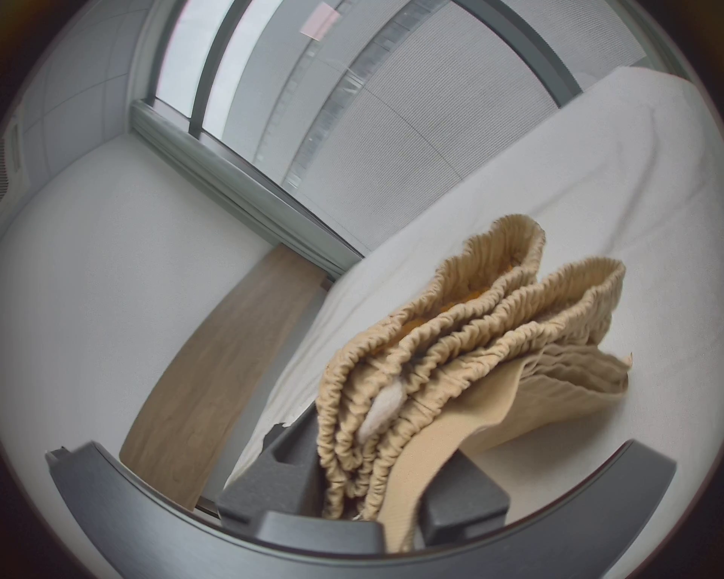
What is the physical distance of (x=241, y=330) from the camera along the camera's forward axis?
34.10 inches

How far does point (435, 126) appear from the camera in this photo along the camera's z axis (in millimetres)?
652

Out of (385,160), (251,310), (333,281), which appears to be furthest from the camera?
(333,281)

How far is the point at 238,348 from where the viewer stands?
0.816 meters

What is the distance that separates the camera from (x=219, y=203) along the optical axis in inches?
43.74

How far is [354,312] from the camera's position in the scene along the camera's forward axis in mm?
678

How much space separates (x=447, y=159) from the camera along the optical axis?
72.3 cm

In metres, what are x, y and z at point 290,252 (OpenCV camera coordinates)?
(-0.470, -0.249, 1.237)

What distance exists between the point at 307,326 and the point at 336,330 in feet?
1.590

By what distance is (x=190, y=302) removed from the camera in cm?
81.6

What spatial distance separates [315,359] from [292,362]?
263 mm

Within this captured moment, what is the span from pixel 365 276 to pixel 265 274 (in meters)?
0.614

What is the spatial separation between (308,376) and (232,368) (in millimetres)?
449

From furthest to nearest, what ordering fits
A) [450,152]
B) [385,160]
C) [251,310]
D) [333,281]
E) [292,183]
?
[333,281]
[292,183]
[251,310]
[385,160]
[450,152]

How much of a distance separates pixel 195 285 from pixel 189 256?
7.65 inches

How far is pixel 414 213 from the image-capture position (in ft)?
3.093

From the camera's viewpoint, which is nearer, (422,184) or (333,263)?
(422,184)

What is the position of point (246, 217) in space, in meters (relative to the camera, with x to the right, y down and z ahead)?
(-0.745, -0.475, 1.116)

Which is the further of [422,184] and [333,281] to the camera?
[333,281]

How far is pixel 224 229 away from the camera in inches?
43.25

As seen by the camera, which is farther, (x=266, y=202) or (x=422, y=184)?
(x=266, y=202)

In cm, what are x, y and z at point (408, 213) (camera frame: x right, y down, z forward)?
(24.2, -39.9, 95.4)

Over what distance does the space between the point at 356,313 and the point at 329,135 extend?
2.881 feet
